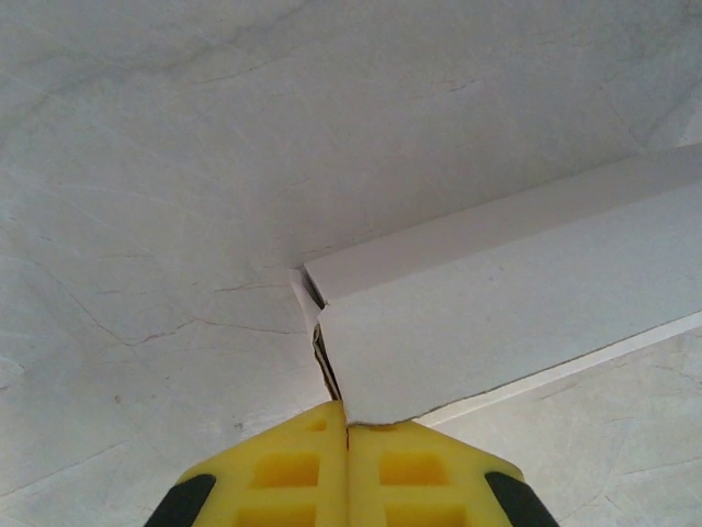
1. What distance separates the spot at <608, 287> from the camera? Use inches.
I'd estimate 4.1 inches.
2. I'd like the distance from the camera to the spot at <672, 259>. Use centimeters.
Roughly 10.7 centimeters from the viewpoint.
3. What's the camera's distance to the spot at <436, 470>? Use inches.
It's 2.8 inches away.
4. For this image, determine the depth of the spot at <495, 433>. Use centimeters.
Somewhere near 24.7 centimeters.
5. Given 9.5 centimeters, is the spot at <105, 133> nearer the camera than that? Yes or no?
No.
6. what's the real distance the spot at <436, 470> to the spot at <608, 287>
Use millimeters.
My estimate is 66 millimeters.
